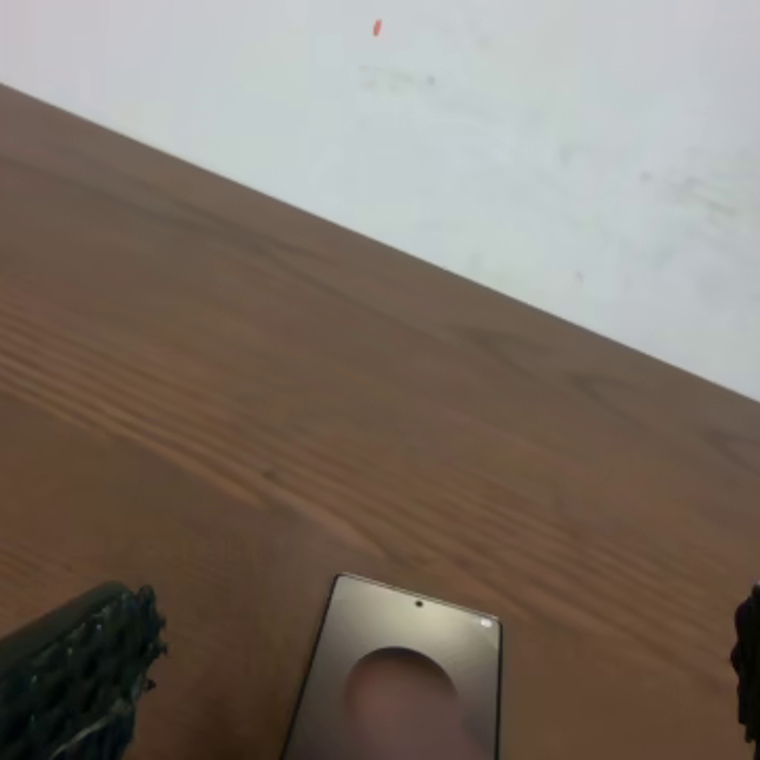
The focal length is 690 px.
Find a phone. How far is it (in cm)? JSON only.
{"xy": [397, 697], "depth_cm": 26.2}
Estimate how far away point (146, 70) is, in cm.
59.1
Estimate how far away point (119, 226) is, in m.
0.484
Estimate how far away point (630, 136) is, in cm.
54.2
